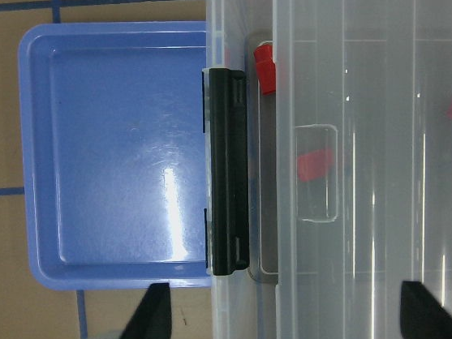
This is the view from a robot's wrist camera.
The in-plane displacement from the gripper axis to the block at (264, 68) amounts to 0.005 meters to the left and 0.125 meters up.
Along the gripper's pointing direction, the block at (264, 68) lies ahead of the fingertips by 0.308 meters.
